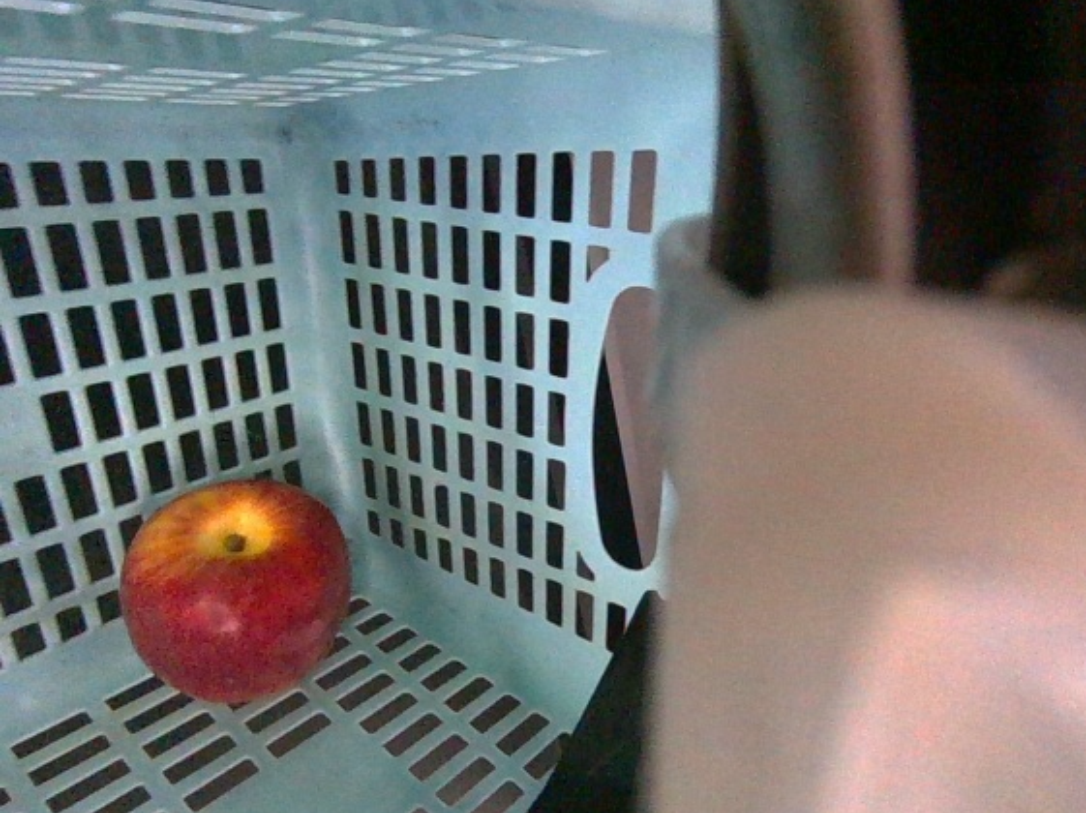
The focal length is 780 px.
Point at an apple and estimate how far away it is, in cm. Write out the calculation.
Pixel: (239, 591)
Edges: (204, 488), (273, 694)
Span in the image = √((273 − 204)² + (694 − 488)²) = 217 px
Real span ≈ 8.0 cm
Depth = focal length × real span ÷ span in the image = 780 × 8.0 ÷ 217 = 28.8 cm
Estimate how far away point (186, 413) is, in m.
0.289
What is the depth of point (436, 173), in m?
0.261
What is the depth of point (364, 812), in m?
0.260
